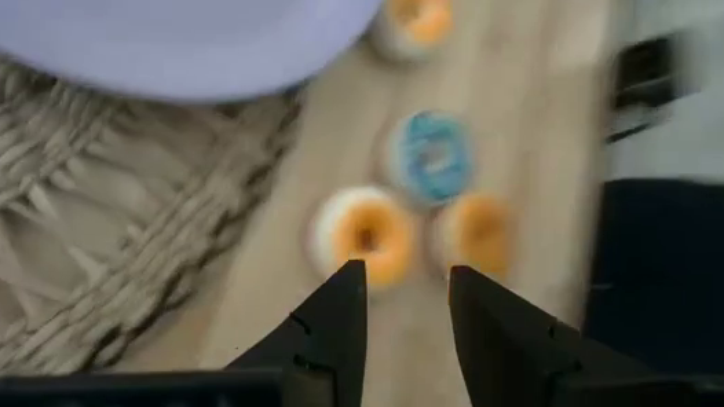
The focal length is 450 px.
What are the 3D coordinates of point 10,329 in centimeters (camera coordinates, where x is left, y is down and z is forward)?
(11.0, 3.9, 14.0)

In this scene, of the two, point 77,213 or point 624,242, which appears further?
point 624,242

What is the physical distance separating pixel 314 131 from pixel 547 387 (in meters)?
0.162

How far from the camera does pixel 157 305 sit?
0.164 metres

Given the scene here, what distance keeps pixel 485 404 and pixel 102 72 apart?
0.479ft

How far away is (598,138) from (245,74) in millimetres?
267

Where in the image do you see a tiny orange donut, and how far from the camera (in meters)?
(364, 233), 0.201 meters

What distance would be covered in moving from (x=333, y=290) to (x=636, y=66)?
379mm

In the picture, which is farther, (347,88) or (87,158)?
(347,88)

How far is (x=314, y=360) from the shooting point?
6.1 cm

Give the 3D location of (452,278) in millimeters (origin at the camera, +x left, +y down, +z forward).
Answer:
(-21, 17, 102)

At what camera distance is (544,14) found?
304 millimetres

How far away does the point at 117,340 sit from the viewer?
157 millimetres

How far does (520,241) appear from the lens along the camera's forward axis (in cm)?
27.1

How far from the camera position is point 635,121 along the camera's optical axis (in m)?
0.355

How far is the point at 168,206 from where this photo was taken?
0.169 meters

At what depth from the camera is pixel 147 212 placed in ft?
0.540

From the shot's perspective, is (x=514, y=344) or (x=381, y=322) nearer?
(x=514, y=344)
